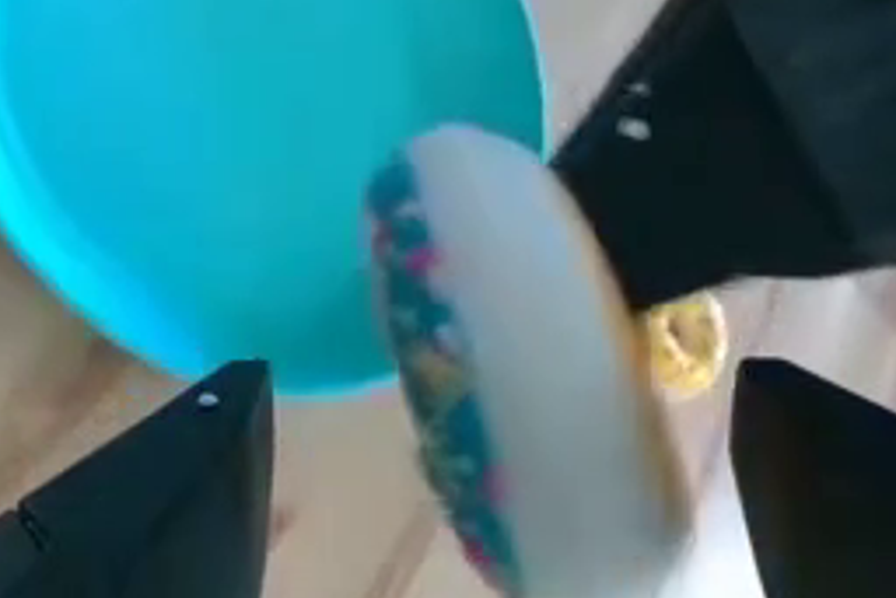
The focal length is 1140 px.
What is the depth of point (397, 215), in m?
0.098
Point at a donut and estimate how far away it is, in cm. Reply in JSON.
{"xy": [512, 410], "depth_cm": 9.3}
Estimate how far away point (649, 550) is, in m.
0.095
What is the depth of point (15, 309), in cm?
28.7
